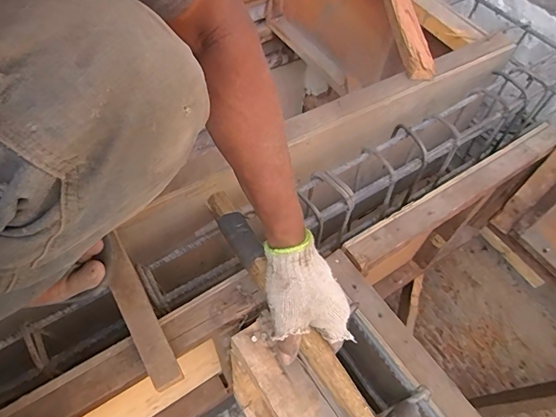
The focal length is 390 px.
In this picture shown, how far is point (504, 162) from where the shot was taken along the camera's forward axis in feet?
2.56

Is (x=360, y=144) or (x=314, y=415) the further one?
(x=360, y=144)

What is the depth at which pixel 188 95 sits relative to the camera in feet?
0.79

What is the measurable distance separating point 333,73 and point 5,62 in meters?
1.26

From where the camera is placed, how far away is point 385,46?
1130mm

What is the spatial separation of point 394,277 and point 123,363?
0.76 m

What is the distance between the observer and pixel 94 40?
199mm

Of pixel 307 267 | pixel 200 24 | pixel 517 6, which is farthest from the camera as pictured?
pixel 517 6

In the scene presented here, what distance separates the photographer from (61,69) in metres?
0.19

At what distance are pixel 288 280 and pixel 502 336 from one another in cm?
152.9

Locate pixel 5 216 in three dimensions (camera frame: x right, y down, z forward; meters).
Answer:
(-0.158, 0.005, 0.226)

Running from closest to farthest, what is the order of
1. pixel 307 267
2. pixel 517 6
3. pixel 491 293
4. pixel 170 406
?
pixel 307 267 → pixel 170 406 → pixel 517 6 → pixel 491 293

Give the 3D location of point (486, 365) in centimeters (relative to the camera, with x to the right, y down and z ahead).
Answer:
(90.7, 68.4, 171.0)

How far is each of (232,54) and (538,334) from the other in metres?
1.56

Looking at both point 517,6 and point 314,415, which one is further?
point 517,6

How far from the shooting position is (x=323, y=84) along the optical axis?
72.81 inches

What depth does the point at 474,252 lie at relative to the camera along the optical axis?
4.907 feet

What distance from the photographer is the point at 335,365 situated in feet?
1.35

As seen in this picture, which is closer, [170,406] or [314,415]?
[314,415]

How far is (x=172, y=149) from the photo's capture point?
9.84 inches

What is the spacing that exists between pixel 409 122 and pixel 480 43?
274 mm

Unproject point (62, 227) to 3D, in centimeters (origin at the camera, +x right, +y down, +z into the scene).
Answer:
(-13.8, 1.2, 25.1)

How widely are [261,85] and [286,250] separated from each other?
161mm
